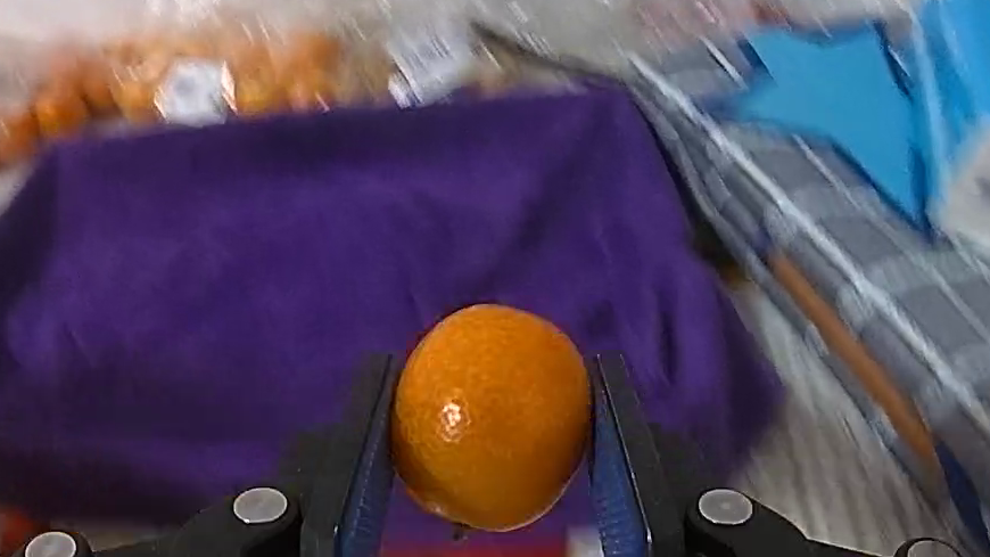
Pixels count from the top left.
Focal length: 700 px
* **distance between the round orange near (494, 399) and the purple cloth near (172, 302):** 0.236 meters
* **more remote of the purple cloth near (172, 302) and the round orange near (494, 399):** the purple cloth
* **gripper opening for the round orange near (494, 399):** 0.030 meters
